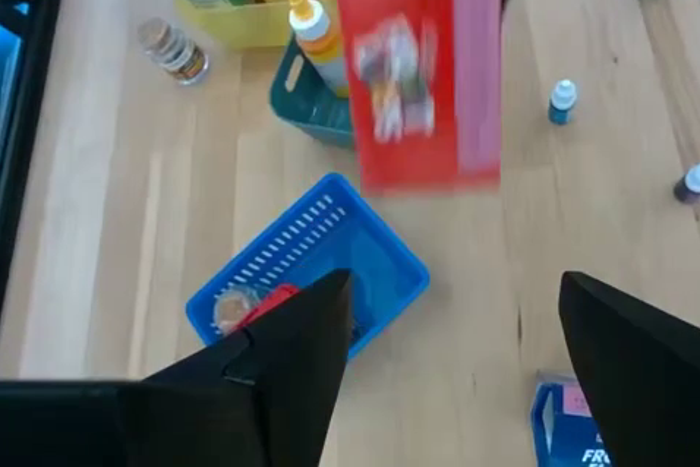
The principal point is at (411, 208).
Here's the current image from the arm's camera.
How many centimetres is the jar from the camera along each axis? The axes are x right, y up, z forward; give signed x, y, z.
(-22.4, 15.0, 44.2)
